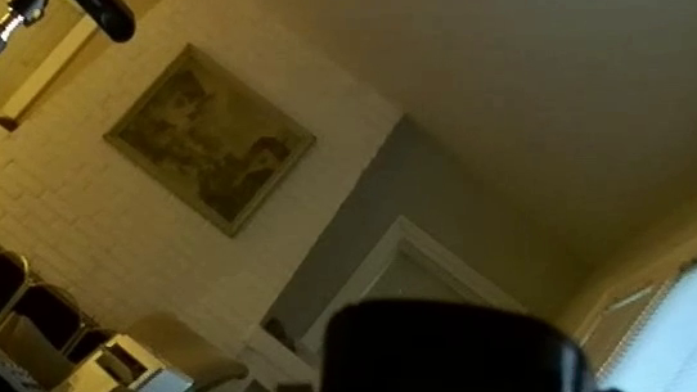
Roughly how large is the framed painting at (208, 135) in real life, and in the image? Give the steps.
Real size ≈ 68.8 cm
Endpoints: (149, 87), (272, 188)
Size in pixels = √((272 - 149)² + (188 - 87)²) = 159 px
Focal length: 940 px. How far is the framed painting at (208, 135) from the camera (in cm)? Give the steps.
Depth = focal length × real size / size in pixels = 940 × 68.8 / 159 = 406.7 cm
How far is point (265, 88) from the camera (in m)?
4.029
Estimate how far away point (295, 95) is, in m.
4.022
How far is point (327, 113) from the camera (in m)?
4.011
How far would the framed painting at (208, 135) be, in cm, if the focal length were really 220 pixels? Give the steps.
Depth = focal length × real size / size in pixels = 220 × 68.8 / 159 = 95.2 cm
